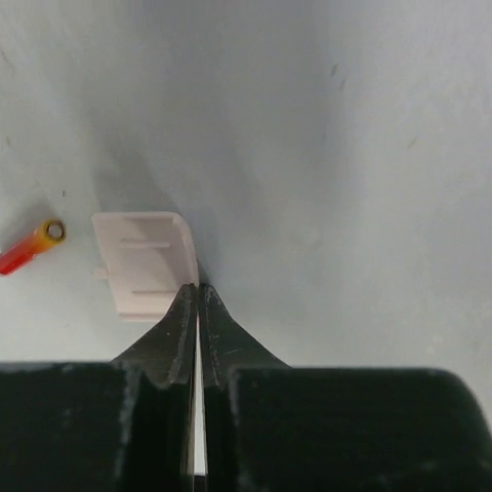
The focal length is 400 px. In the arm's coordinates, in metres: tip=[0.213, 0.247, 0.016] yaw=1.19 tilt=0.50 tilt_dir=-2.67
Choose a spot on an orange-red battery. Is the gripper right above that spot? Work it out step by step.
Orange-red battery: at (48, 235)
Where the gripper would land: (202, 289)
Error right in the picture ≈ -0.058 m
Error up in the picture ≈ 0.018 m
Picture right, in the arm's axes = (cos(yaw), sin(yaw)) = (cos(1.19), sin(1.19)) = (0.372, 0.928)
Picture up, in the arm's axes = (-sin(yaw), cos(yaw)) = (-0.928, 0.372)
Move = error right × picture right + error up × picture up = -0.058 × (0.372, 0.928) + 0.018 × (-0.928, 0.372) = (-0.038, -0.047) m
Goal = tip + move = (0.213, 0.247) + (-0.038, -0.047) = (0.175, 0.200) m
Length of the move = √((-0.038)² + (-0.047)²) = 0.060 m
Lined up (within 0.02 m)? 0.060 ≥ 0.02, so no
